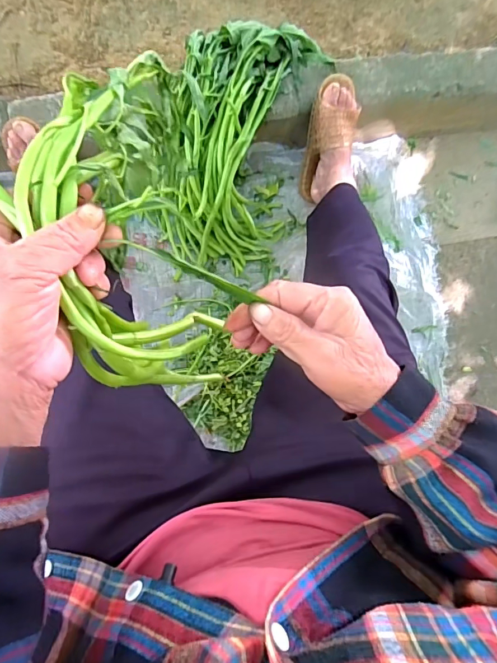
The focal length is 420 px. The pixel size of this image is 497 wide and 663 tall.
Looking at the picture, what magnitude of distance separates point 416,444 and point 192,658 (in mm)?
173

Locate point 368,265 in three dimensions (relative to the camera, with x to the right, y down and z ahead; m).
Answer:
(0.150, -0.083, 0.525)

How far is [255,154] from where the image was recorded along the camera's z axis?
2.843 ft

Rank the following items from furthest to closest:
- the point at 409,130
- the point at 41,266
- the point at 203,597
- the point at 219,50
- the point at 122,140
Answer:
1. the point at 409,130
2. the point at 219,50
3. the point at 122,140
4. the point at 203,597
5. the point at 41,266

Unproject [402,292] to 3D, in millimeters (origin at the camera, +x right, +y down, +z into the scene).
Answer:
(317, -81, 866)

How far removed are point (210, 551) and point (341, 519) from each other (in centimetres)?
10.4

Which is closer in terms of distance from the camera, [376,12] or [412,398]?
[412,398]

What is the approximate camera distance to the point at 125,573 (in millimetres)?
292

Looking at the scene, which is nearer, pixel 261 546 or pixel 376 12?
pixel 261 546

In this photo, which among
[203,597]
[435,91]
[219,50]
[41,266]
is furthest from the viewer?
[435,91]

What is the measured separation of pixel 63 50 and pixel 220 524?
100.0cm

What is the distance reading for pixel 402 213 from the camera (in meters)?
0.895

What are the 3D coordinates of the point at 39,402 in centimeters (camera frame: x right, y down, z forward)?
(-11.3, 3.9, 22.8)

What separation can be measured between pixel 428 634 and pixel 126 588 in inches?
7.38

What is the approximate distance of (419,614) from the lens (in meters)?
0.223

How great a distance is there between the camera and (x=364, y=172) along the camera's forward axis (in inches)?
35.32

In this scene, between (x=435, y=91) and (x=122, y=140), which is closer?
(x=122, y=140)

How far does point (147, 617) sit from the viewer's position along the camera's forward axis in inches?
9.90

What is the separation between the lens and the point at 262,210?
873 millimetres

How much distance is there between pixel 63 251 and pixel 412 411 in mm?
224

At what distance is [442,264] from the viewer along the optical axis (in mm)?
907

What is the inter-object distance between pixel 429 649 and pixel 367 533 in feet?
0.314

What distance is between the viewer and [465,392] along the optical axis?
851 millimetres
